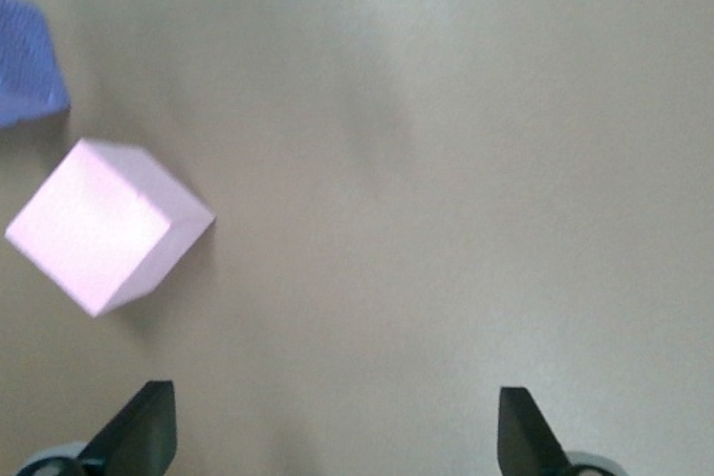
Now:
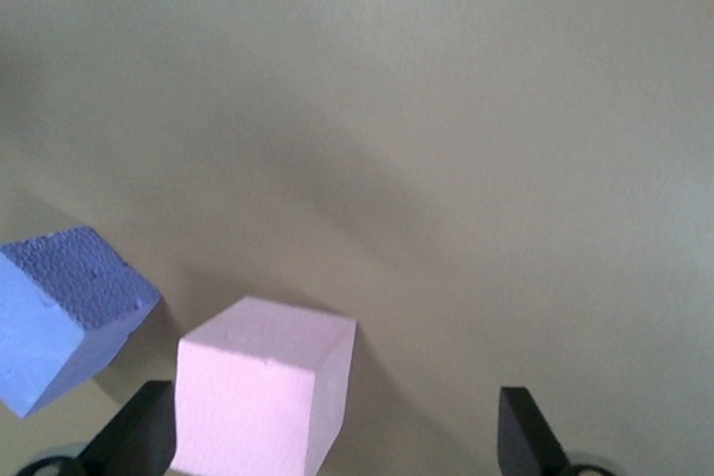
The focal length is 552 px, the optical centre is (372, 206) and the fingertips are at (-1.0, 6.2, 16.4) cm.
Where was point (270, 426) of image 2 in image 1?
[110, 245]
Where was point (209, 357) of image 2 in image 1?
[95, 168]
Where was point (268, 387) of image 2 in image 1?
[128, 216]
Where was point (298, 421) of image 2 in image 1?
[133, 254]
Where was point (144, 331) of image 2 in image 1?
[33, 127]
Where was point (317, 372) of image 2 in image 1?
[171, 227]
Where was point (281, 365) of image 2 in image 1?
[149, 205]
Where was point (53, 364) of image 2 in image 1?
out of view
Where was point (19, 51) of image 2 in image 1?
out of view
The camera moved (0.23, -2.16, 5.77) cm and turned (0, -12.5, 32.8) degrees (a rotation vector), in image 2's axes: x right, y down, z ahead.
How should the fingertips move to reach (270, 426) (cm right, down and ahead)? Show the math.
In image 1: (110, 245)
Lens distortion: small
Corrected for the turn = (110, 245) rotated by (0, 12.5, -32.8) degrees = (297, 337)
Disparity in y = 337 - 426 = -89 px
Pixels from centre = 337 - 206 = 131 px
Depth = (focal length * move down - pixels from centre * move ahead) / disparity = (552 * (-2.16) - 131 * 5.77) / (-89) = (-1192.32 - 755.87) / (-89) = -1948.19 / (-89) = 21.9 cm
Right of the camera = (x - centre x) * depth / focal length = (270 - 372) * 21.9 / 552 = -4.0 cm
Down from the camera = (y - centre y) * depth / focal length = (426 - 206) * 21.9 / 552 = 8.7 cm
From the fingertips = (right, down, depth) - fingertips = (-4.0, 8.7, 21.9) - (-1.0, 6.2, 16.4) = (-3.0, 2.5, 5.5) cm
Between the fingers? no
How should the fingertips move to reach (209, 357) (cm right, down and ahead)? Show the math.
In image 1: (95, 168)
Lens distortion: small
Corrected for the turn = (95, 168) rotated by (0, 12.5, -32.8) degrees = (248, 283)
Disparity in y = 283 - 357 = -74 px
Pixels from centre = 283 - 206 = 77 px
Depth = (focal length * move down - pixels from centre * move ahead) / disparity = (552 * (-2.16) - 77 * 5.77) / (-74) = (-1192.32 - 444.29) / (-74) = -1636.61 / (-74) = 22.1 cm
Right of the camera = (x - centre x) * depth / focal length = (209 - 372) * 22.1 / 552 = -6.5 cm
Down from the camera = (y - centre y) * depth / focal length = (357 - 206) * 22.1 / 552 = 6.0 cm
From the fingertips = (right, down, depth) - fingertips = (-6.5, 6.0, 22.1) - (-1.0, 6.2, 16.4) = (-5.5, -0.2, 5.7) cm
Between the fingers? no
